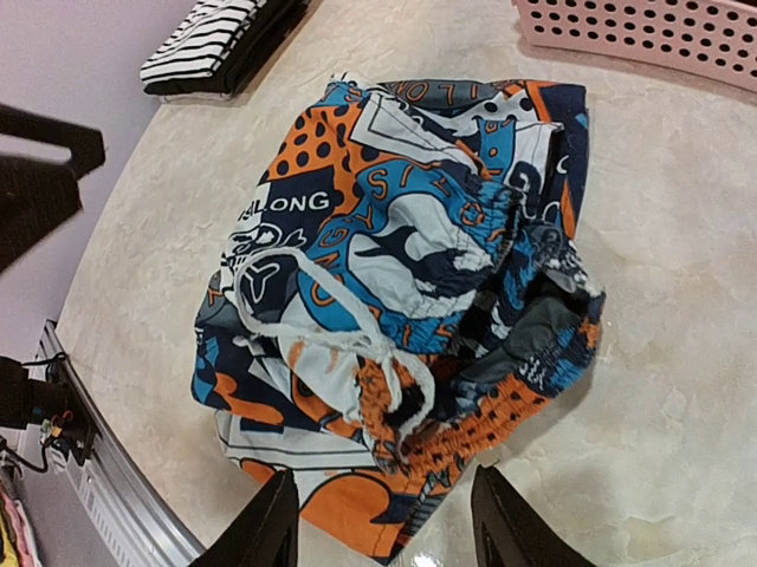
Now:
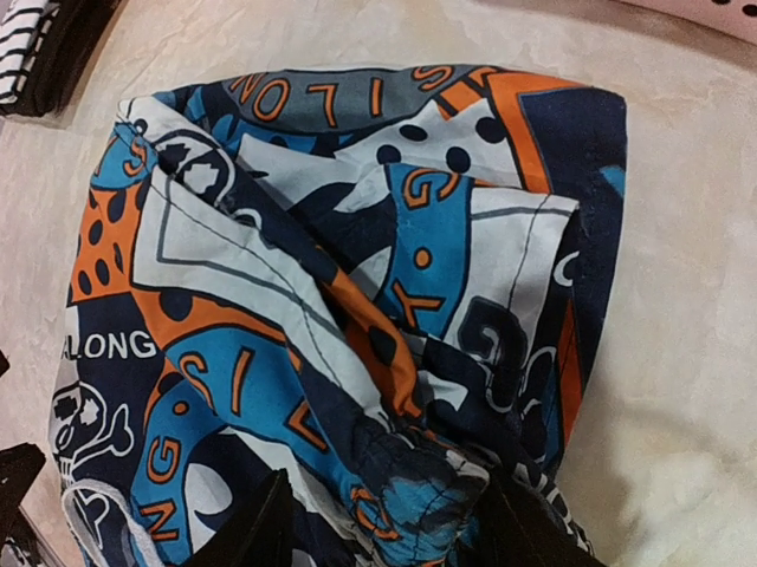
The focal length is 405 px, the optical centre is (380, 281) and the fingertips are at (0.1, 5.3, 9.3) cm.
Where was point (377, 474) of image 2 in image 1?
[476, 185]
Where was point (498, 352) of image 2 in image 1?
[528, 186]
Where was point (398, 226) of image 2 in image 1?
[481, 142]
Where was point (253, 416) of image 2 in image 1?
[413, 183]
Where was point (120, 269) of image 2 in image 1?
[319, 156]
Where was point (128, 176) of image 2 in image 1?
[347, 101]
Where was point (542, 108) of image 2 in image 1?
[548, 92]
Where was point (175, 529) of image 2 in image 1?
[337, 264]
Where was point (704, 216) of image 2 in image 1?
[640, 149]
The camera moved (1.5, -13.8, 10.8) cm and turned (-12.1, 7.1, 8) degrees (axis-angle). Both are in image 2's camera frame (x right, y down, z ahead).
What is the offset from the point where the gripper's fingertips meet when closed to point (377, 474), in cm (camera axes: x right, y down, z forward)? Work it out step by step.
Same point in image 1: (476, 185)
Lens distortion: significant, but it mostly cancels in the depth
Corrected for the turn = (476, 185) rotated by (12.1, -7.1, -8) degrees = (408, 82)
Parallax in y = 82 - 474 = -392 px
Pixels from centre = 82 - 281 = -199 px
Depth = (focal length * move down - pixels from centre * move ahead) / parallax = (405 * (-13.8) - (-199) * 10.8) / (-392) = (-5589 - (-2149.2)) / (-392) = -3439.8 / (-392) = 8.8 cm
Right of the camera ≈ -0.1 cm
Down from the camera ≈ 4.5 cm
Offset = (right, down, depth) - fingertips = (-0.1, 4.5, 8.8) - (0.1, 5.3, 9.3) = (-0.2, -0.8, -0.5) cm
If I closed now, would that point be between the fingertips? yes
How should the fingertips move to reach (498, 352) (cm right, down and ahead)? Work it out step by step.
Same point in image 1: (528, 186)
Lens distortion: small
Corrected for the turn = (528, 186) rotated by (12.1, -7.1, -8) degrees = (461, 77)
Parallax in y = 77 - 352 = -275 px
Pixels from centre = 77 - 281 = -204 px
Depth = (focal length * move down - pixels from centre * move ahead) / parallax = (405 * (-13.8) - (-204) * 10.8) / (-275) = (-5589 - (-2203.2)) / (-275) = -3385.8 / (-275) = 12.3 cm
Right of the camera = (x - centre x) * depth / focal length = (498 - 380) * 12.3 / 405 = 3.6 cm
Down from the camera = (y - centre y) * depth / focal length = (352 - 281) * 12.3 / 405 = 2.2 cm
Offset = (right, down, depth) - fingertips = (3.6, 2.2, 12.3) - (0.1, 5.3, 9.3) = (3.5, -3.1, 3.0) cm
If I closed now, would that point be between the fingertips? no
